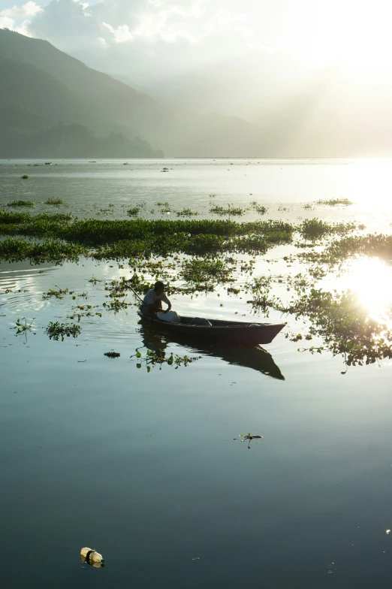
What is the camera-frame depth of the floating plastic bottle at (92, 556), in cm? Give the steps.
Opposite edges: (80, 552), (103, 558)
Real span across the line of sight ≈ 27.3 cm
Span in the image = sqrt((103 - 80)^2 + (558 - 552)^2) = 24 px
Focal length ≈ 530 px
Distance from the camera = focal length * real span / span in the image = 530 * 27.3 / 24 = 602.9 cm
